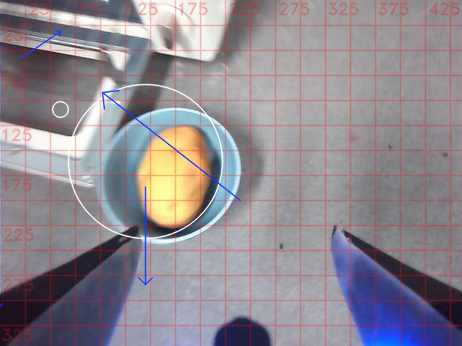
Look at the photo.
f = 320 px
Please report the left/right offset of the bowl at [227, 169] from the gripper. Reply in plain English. Estimate: 8 mm left.
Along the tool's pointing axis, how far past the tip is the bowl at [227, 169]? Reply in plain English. 170 mm in the pointing direction.
